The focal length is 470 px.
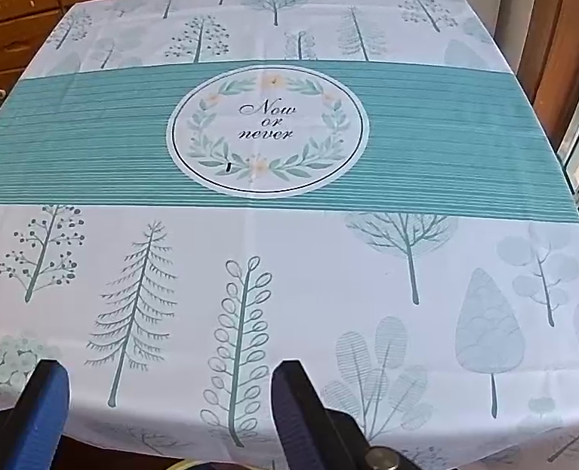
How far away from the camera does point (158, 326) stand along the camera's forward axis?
34.0cm

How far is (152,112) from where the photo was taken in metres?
0.495

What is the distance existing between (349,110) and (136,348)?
0.324 meters

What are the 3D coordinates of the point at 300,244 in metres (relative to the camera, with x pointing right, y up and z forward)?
(0.009, -0.008, 0.384)

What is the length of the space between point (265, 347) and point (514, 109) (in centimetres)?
40.0

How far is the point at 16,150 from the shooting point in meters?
0.470

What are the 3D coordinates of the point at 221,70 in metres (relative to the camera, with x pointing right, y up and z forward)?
(-0.076, 0.200, 0.539)

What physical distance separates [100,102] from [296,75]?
9.30 inches

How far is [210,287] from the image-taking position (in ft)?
1.187

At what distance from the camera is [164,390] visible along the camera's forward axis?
1.017 feet

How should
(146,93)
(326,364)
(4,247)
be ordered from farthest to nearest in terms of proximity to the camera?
(146,93) → (4,247) → (326,364)

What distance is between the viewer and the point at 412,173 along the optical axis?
43.0cm

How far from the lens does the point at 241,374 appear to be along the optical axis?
318 mm

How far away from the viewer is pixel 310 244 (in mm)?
384

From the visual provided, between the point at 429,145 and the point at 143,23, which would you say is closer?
the point at 429,145

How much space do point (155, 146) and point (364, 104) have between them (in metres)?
0.229

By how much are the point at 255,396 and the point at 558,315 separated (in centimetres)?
25.8

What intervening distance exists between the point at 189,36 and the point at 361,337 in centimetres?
47.3

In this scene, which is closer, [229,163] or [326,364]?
[326,364]

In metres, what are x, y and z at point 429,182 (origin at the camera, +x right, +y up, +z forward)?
(0.134, 0.048, 0.423)

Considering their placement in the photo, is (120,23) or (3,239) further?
(120,23)

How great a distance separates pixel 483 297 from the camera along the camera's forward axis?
1.156 feet

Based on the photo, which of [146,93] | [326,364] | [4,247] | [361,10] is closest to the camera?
[326,364]
